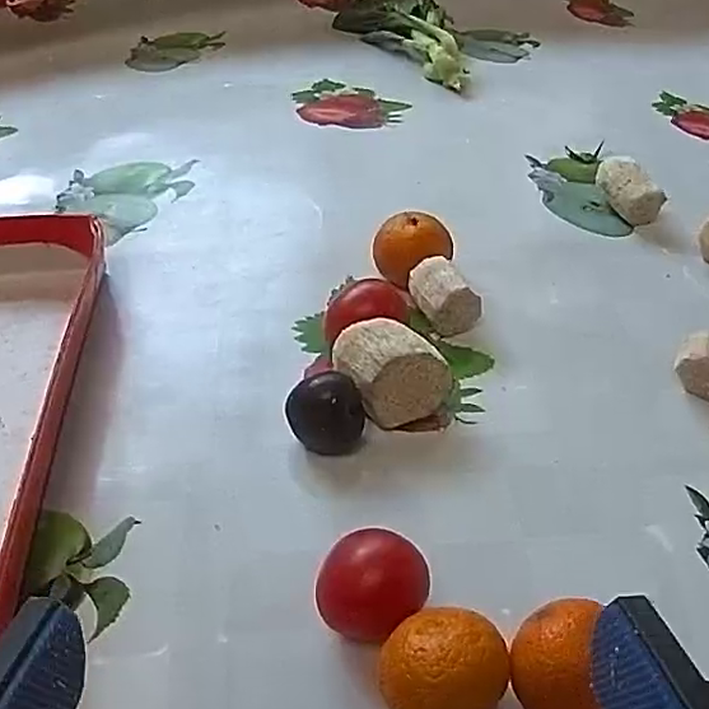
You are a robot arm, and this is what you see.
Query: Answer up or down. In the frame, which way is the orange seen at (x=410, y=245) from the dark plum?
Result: up
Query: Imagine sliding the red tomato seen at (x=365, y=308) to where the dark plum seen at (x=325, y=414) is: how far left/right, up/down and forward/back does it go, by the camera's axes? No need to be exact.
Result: left: 15 mm, down: 40 mm and back: 34 mm
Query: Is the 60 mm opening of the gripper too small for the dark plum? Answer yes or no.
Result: no
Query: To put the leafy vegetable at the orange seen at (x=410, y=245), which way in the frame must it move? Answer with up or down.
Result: down
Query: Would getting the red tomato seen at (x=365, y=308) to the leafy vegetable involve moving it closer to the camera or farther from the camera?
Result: farther
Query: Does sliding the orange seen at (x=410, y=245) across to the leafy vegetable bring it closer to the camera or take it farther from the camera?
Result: farther
